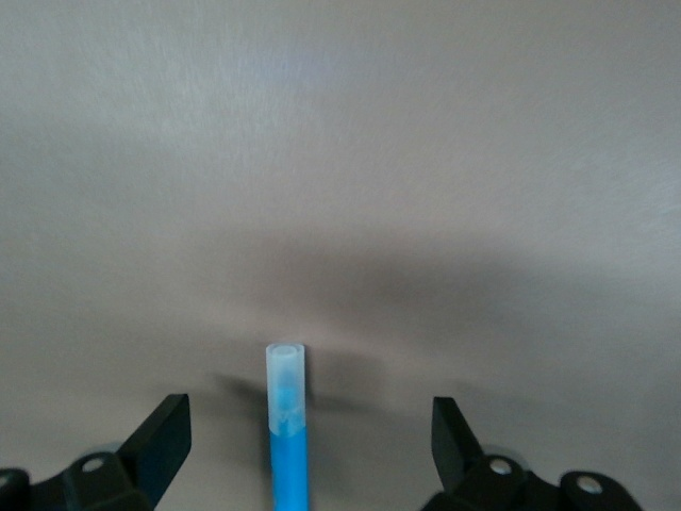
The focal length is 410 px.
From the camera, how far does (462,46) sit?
15.1 centimetres

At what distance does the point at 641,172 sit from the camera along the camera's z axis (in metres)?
0.16

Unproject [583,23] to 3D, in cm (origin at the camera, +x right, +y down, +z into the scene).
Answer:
(8.9, -8.6, 15.0)

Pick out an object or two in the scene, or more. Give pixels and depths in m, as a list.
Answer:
- blue marker [287,427]: 0.167 m

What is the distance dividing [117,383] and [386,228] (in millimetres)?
131

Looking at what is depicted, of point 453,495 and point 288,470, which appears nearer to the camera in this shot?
point 453,495

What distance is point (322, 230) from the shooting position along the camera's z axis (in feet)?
0.53

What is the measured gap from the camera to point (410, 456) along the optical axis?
18.0 cm

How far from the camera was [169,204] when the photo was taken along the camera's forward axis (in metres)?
0.16

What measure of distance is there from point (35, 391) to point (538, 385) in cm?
21.5

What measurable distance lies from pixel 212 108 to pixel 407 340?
11.9 centimetres

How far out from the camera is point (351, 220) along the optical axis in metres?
0.16

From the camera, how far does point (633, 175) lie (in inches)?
6.30

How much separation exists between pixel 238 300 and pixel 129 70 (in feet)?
0.32

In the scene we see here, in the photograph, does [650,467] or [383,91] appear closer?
[383,91]

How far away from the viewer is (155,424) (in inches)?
4.97

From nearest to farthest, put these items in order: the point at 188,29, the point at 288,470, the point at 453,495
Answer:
the point at 453,495, the point at 188,29, the point at 288,470

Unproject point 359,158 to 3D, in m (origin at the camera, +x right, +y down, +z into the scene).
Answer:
(0.006, -0.038, 0.158)
